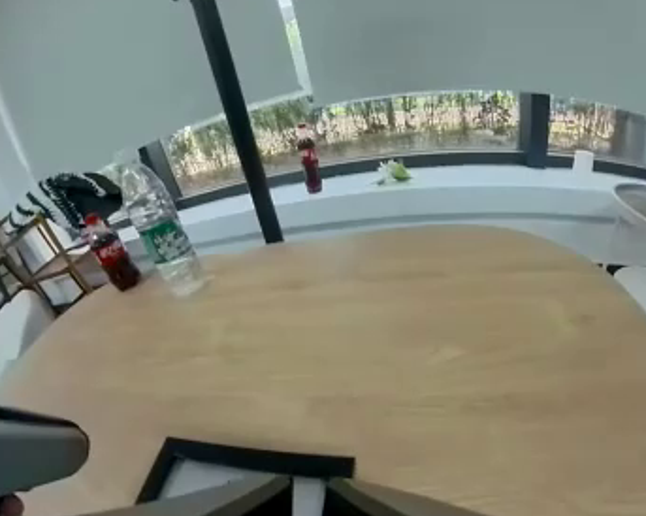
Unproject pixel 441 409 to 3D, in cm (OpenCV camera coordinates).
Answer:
(8.8, 10.5, 17.6)

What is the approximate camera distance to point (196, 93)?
3.466 ft

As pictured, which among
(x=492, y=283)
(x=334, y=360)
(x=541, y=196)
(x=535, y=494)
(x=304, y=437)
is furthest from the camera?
(x=541, y=196)

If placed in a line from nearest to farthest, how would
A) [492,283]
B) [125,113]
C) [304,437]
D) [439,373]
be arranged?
[304,437] < [439,373] < [492,283] < [125,113]

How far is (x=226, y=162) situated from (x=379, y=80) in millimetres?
753

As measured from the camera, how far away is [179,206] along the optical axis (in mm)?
1419

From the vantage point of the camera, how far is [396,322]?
0.269m

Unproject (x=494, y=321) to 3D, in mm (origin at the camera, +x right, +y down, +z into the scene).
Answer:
(165, 53, 247)

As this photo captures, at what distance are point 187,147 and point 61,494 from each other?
4.745ft

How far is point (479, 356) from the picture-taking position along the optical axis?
0.213m

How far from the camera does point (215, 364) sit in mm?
261

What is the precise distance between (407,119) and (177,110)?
2.971 feet

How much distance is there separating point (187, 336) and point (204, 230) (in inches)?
34.95

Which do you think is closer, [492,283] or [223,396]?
[223,396]

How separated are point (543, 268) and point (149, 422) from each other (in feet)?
1.539

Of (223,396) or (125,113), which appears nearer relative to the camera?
(223,396)

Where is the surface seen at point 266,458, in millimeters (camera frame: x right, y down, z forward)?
(-37, 130, 153)

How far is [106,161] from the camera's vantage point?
1245mm

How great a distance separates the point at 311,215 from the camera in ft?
3.344

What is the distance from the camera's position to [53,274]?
34.63 inches

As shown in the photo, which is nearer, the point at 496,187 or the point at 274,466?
the point at 274,466

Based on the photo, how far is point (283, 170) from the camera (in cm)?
128.0

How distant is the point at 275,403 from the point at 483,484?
0.164 m
